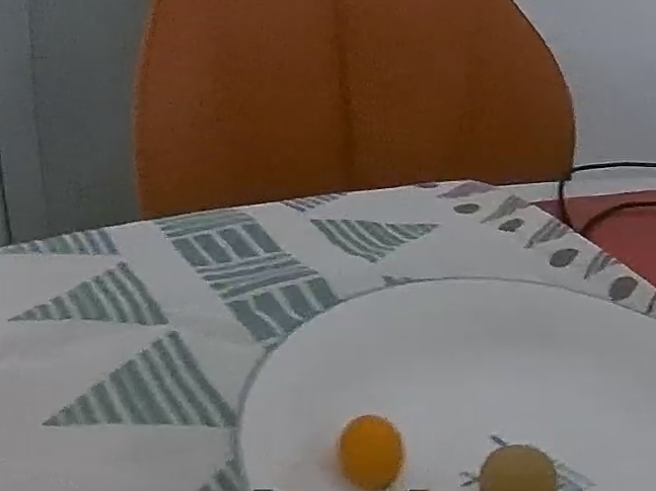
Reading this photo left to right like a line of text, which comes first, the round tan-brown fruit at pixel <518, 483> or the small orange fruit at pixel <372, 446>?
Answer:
The small orange fruit
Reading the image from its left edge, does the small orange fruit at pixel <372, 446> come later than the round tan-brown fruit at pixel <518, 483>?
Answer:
No
